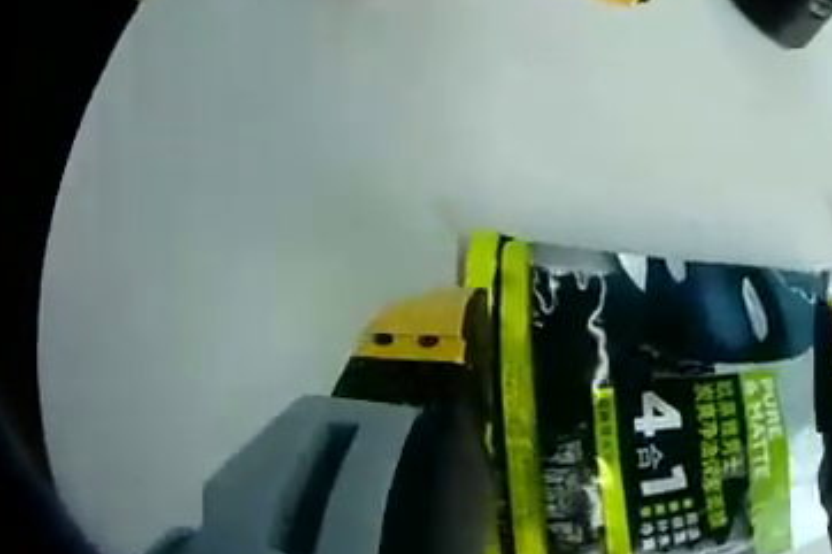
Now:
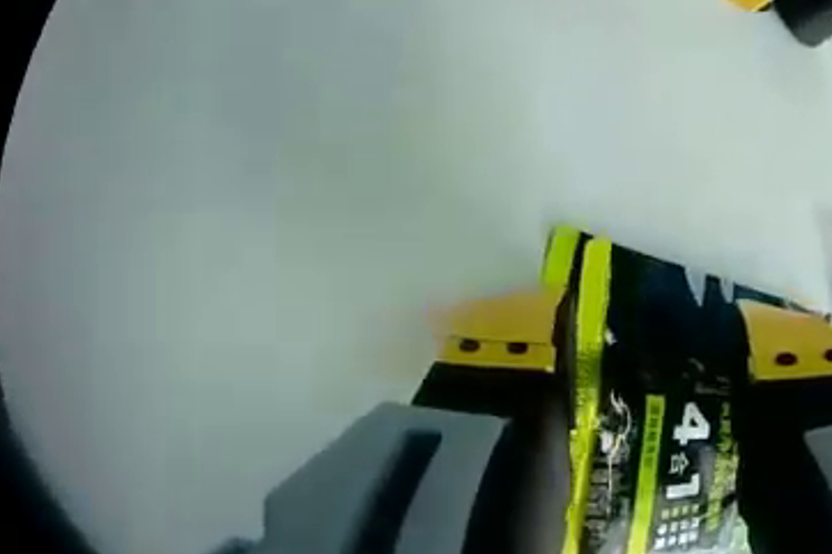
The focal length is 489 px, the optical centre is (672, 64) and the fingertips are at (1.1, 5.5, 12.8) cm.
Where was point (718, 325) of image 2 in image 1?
[671, 307]
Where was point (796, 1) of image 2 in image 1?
[768, 6]
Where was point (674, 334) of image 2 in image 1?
[615, 320]
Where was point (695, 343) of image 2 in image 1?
[643, 328]
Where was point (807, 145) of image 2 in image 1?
[804, 136]
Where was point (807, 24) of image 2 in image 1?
[790, 26]
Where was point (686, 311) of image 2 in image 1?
[625, 296]
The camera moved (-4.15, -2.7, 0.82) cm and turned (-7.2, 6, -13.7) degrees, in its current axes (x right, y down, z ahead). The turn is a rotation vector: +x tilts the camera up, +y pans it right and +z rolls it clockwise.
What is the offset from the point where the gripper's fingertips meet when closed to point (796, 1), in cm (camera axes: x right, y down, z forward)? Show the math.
In image 1: (768, 6)
Lens distortion: small
Corrected for the turn = (768, 6) rotated by (7.2, -6, 13.7) degrees = (736, -37)
Shift in x = 736 − 796 = -60 px
Pixels from centre = 736 − 672 = 64 px
Depth = (focal length × move right − pixels from centre × move ahead) / shift = (489 × (-4.15) − 64 × 0.82) / (-60) = (-2029.35 − 52.48) / (-60) = -2081.83 / (-60) = 34.7 cm
Right of the camera ≈ 9.0 cm
Down from the camera ≈ -4.6 cm
Offset = (right, down, depth) − fingertips = (9.0, -4.6, 34.7) − (1.1, 5.5, 12.8) = (7.9, -10.1, 21.9) cm
Between the fingers? no
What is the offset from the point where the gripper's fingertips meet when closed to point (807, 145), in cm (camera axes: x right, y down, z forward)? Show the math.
In image 1: (804, 136)
Lens distortion: small
Corrected for the turn = (804, 136) rotated by (7.2, -6, 13.7) degrees = (737, 96)
Shift in x = 737 − 807 = -70 px
Pixels from centre = 737 − 672 = 65 px
Depth = (focal length × move right − pixels from centre × move ahead) / shift = (489 × (-4.15) − 65 × 0.82) / (-70) = (-2029.35 − 53.3) / (-70) = -2082.65 / (-70) = 29.8 cm
Right of the camera ≈ 8.5 cm
Down from the camera ≈ 5.2 cm
Offset = (right, down, depth) − fingertips = (8.5, 5.2, 29.8) − (1.1, 5.5, 12.8) = (7.4, -0.3, 17.0) cm
Between the fingers? no
